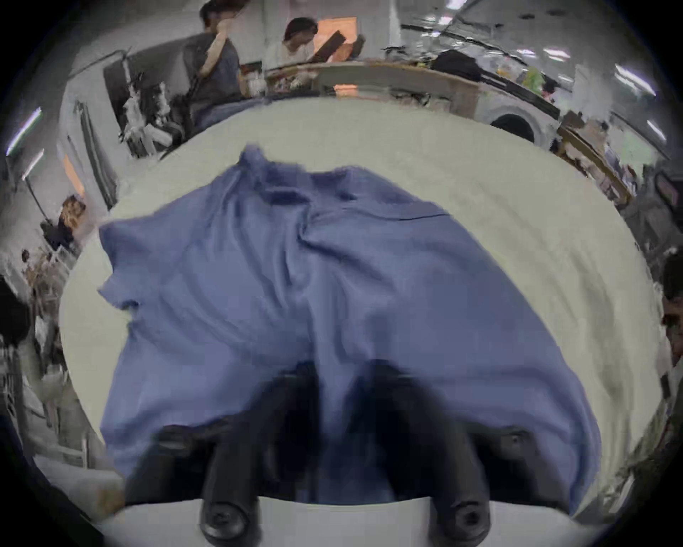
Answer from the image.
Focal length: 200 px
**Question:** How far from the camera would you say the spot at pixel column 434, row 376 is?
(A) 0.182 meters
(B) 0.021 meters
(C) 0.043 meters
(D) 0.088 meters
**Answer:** D

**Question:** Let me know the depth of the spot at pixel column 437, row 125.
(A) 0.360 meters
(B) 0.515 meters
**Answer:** A

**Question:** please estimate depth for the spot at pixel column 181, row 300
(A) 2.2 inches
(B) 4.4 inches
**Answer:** B

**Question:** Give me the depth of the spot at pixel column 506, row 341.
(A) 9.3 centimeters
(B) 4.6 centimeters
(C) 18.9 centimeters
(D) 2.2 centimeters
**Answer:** A

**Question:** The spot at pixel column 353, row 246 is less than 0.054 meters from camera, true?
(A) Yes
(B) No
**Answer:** B

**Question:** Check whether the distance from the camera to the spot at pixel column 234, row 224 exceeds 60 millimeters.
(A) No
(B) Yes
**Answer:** B

